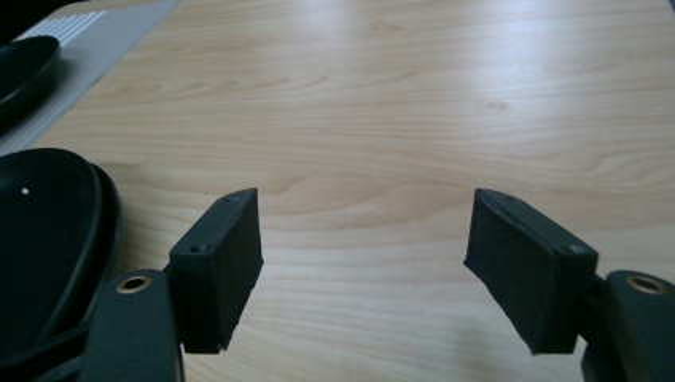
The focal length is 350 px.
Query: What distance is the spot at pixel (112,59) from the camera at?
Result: 39.4 centimeters.
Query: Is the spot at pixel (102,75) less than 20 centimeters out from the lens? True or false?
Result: False.
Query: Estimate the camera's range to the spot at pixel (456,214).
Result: 16.4 centimeters.
